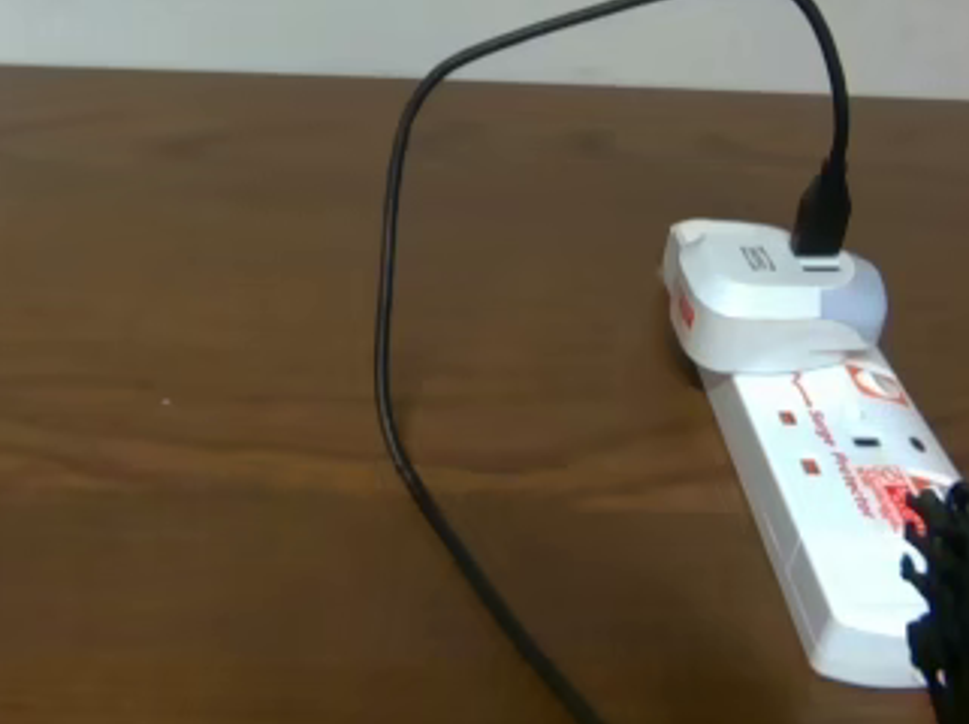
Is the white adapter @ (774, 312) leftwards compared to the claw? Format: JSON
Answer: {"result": false}
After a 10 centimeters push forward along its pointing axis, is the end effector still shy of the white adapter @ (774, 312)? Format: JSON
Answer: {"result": true}
